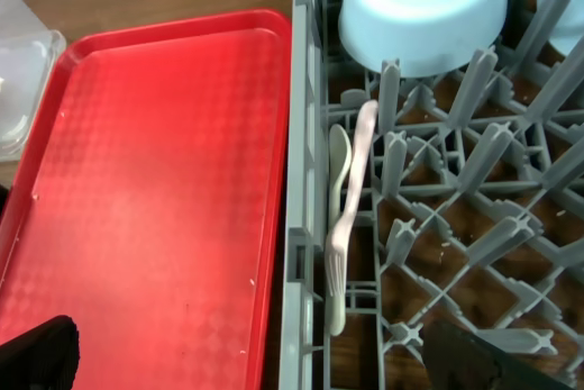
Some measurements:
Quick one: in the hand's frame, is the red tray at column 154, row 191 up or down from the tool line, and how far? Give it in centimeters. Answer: Down by 6.7 cm
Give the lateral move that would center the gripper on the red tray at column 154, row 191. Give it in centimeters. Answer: Left by 9.5 cm
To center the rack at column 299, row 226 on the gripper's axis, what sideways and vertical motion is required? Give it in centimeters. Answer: Right by 2.6 cm, then down by 2.3 cm
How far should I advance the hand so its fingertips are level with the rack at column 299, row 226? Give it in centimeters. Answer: 10.2 cm
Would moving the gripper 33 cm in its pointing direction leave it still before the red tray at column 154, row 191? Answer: No
